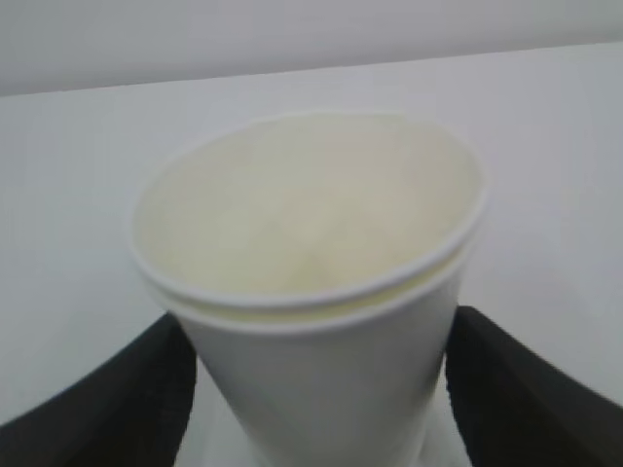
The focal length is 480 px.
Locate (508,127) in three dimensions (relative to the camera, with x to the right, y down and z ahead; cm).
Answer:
(13.1, -6.2, 32.3)

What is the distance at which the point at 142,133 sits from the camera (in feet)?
1.080

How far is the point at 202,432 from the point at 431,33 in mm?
380

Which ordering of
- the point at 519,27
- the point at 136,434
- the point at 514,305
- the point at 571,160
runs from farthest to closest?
the point at 519,27 > the point at 571,160 > the point at 514,305 > the point at 136,434

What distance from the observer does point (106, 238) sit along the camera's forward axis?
236 mm

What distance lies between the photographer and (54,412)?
7.6cm

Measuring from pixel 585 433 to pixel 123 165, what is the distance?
28.2cm

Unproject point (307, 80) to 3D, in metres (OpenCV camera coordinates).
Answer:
(-0.006, -0.119, 0.407)

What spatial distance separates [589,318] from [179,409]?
0.546 feet

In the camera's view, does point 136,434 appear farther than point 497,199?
No

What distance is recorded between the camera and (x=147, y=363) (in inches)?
3.65

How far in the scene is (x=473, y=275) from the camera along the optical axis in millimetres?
212

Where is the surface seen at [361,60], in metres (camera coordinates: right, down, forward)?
(0.043, -0.146, 0.439)

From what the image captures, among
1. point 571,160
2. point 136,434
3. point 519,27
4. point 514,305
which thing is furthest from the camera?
point 519,27

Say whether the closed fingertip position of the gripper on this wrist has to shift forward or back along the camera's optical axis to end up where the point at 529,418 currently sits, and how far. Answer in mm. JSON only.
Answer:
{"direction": "back", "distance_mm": 43}

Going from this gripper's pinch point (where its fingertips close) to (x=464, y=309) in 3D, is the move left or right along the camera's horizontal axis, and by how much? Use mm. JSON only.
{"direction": "right", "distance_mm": 33}

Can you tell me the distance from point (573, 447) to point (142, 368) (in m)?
0.072

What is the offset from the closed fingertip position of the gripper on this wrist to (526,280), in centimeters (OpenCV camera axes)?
(9.1, -0.6, 9.2)

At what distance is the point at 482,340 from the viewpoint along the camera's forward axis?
0.318ft

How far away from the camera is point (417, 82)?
390 mm

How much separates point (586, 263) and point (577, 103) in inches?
6.86

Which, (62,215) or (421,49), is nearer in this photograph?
(62,215)

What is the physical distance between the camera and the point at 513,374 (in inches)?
3.34

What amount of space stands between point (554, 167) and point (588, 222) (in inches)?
2.00

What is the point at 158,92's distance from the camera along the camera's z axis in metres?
0.388

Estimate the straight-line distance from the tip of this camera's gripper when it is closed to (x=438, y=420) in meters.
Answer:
0.066

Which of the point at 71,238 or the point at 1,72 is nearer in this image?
the point at 71,238
